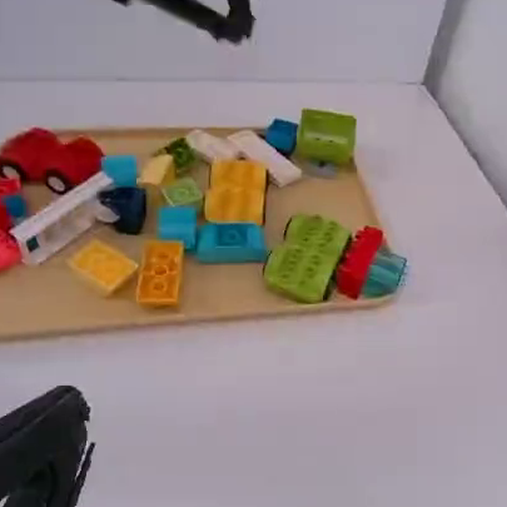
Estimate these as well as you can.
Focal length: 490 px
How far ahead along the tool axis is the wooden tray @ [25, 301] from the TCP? The wooden tray @ [25, 301] is 26.1 centimeters ahead.
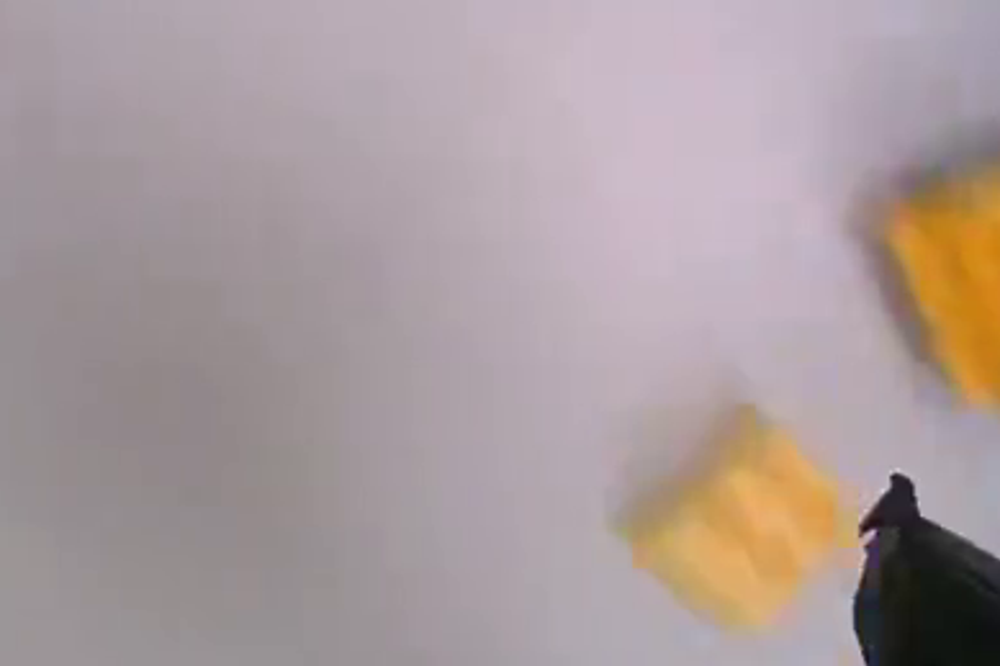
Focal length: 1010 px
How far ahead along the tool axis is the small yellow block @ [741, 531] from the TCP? The small yellow block @ [741, 531] is 13.0 centimeters ahead.
